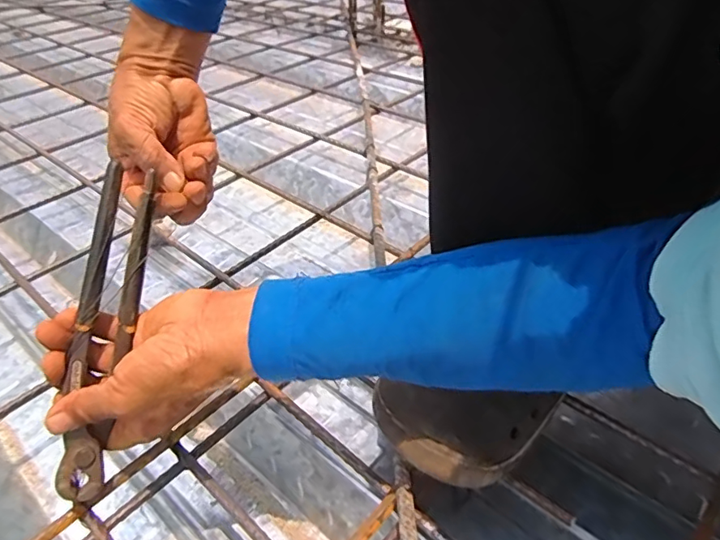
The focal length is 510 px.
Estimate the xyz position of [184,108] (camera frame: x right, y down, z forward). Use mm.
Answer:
(-141, -130, 403)

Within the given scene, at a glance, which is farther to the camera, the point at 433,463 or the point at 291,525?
the point at 291,525

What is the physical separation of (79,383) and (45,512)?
167 millimetres

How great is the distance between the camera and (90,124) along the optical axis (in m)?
1.080

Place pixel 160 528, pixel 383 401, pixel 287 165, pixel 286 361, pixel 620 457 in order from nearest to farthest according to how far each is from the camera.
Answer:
pixel 286 361 < pixel 383 401 < pixel 160 528 < pixel 620 457 < pixel 287 165

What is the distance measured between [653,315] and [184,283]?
0.457m

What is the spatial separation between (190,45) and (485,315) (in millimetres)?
316

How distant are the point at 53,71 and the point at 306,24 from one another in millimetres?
642

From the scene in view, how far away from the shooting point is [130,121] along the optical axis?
14.42 inches

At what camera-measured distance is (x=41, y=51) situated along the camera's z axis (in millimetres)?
1206

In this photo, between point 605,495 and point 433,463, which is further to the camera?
point 605,495

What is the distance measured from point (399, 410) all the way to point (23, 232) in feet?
2.024

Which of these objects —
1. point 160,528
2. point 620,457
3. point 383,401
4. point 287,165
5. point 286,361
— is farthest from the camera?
point 287,165

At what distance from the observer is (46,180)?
757mm

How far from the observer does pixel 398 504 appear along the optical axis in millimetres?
330

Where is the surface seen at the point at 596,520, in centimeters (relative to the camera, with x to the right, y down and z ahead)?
(15.8, 16.8, 35.6)

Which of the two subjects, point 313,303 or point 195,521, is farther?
point 195,521

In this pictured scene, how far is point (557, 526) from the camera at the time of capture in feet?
1.189

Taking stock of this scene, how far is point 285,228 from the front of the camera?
72.9 cm

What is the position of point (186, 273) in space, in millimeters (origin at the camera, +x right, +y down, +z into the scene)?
(-195, 4, 565)

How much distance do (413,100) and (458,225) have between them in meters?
0.717

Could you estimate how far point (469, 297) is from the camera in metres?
0.264

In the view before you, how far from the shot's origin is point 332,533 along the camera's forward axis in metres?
0.393
